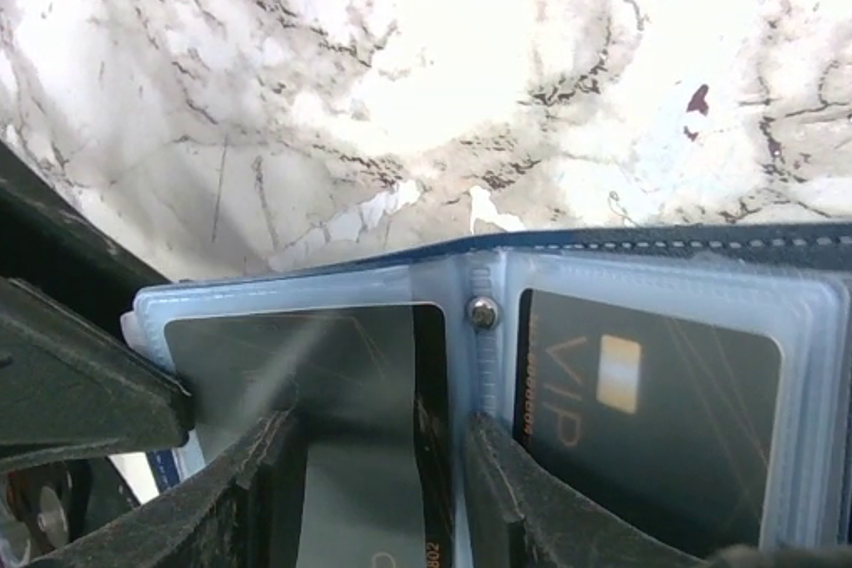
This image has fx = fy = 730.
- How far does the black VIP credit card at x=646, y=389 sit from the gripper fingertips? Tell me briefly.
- Right now, the black VIP credit card at x=646, y=389 is 5.8 cm from the gripper tips.
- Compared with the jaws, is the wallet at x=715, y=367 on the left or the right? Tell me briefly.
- In this image, the wallet at x=715, y=367 sits on the gripper's right.
